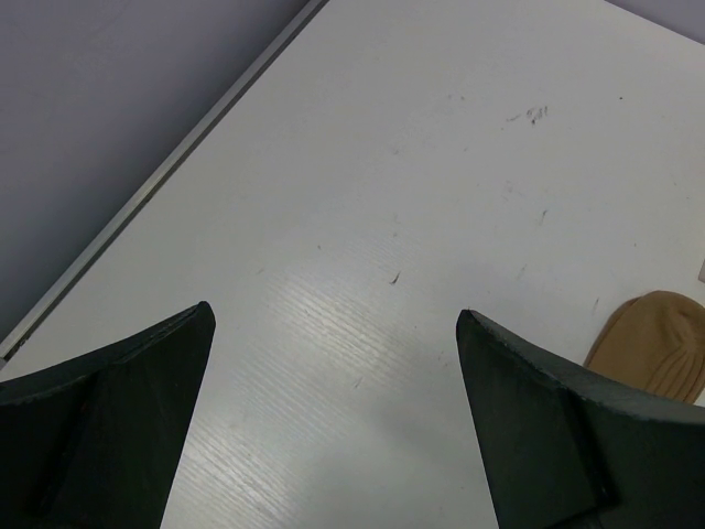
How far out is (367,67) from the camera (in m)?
0.426

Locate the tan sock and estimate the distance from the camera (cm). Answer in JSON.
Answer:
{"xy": [660, 344], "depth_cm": 33.2}

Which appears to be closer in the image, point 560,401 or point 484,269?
point 560,401

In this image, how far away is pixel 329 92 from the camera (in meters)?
0.417

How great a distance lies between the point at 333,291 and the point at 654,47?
0.410 meters

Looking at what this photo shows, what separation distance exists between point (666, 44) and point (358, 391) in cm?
46.1

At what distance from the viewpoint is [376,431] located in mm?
321

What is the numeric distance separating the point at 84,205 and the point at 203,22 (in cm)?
19.8

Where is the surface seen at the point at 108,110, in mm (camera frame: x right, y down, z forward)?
(-201, -130, 355)

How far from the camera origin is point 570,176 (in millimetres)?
387

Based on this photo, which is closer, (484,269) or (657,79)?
(484,269)

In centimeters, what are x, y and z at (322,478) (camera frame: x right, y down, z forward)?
(-2.1, 15.3, 31.1)

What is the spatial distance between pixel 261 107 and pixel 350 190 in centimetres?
12.4

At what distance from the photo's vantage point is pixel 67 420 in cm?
7.5

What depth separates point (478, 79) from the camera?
0.421 meters

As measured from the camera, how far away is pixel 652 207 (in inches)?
14.84

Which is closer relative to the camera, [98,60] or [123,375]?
[123,375]

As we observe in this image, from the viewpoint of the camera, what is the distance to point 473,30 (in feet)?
1.447
